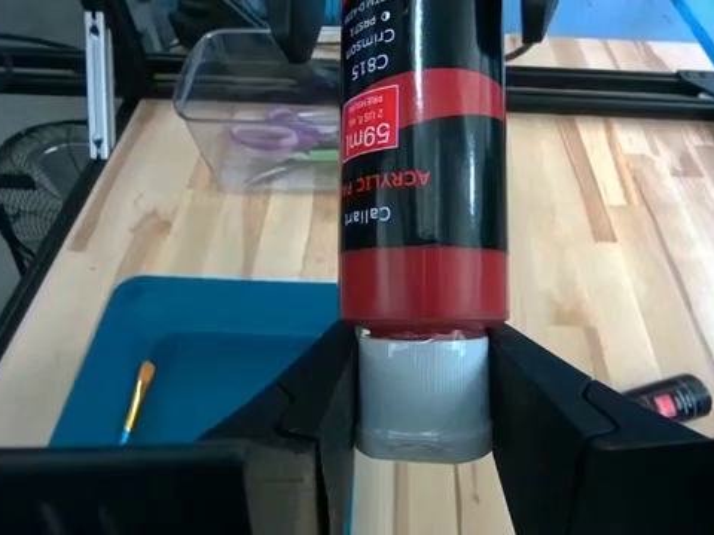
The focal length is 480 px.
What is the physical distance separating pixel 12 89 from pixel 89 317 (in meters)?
0.379

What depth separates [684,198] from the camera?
50.0 centimetres

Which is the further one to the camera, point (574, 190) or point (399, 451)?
point (574, 190)

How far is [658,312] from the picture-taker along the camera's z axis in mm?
418

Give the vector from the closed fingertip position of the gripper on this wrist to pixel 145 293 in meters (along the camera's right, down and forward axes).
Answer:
(-0.177, 0.002, 0.267)

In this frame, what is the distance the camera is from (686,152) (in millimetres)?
544

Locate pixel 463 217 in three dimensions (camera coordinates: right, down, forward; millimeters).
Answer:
(18, -9, 82)

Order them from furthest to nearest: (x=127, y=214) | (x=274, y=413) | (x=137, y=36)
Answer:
(x=137, y=36), (x=127, y=214), (x=274, y=413)

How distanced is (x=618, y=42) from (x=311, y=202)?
20.85 inches

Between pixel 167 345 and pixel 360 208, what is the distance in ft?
1.195

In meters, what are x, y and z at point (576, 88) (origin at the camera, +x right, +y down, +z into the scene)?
(0.282, -0.230, 0.603)

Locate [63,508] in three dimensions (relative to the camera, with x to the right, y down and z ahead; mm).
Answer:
(-21, 17, 35)

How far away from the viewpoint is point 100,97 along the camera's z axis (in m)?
0.538

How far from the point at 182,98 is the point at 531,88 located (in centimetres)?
41.2

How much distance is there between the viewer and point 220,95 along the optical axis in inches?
21.69

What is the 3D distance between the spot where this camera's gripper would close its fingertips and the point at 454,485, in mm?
274

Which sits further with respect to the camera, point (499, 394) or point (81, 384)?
point (81, 384)

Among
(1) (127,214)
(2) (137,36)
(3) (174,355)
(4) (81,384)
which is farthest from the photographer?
(2) (137,36)

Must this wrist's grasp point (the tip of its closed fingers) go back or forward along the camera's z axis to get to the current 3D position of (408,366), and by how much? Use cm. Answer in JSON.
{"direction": "back", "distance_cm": 2.5}

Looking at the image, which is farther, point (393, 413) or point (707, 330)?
point (707, 330)

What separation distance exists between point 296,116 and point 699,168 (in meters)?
0.466

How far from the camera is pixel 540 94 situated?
585mm

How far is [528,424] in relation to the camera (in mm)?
77

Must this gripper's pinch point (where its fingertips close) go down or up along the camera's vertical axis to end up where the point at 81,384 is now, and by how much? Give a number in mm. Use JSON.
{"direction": "down", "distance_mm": 58}

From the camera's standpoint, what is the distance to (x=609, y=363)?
0.391 metres

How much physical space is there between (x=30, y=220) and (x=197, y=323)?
0.973 meters

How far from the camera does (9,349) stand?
1.341 feet
